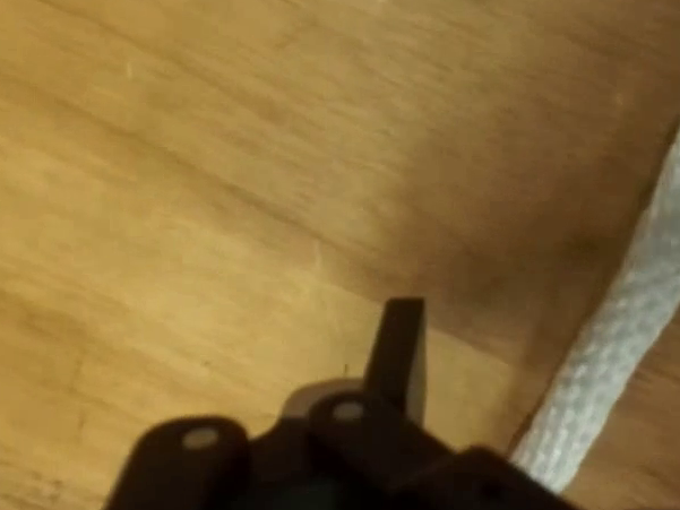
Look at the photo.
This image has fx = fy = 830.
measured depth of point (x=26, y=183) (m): 0.199
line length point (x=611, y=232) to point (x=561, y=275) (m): 0.015
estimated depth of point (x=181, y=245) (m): 0.196
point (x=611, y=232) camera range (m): 0.171
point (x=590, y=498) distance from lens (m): 0.194
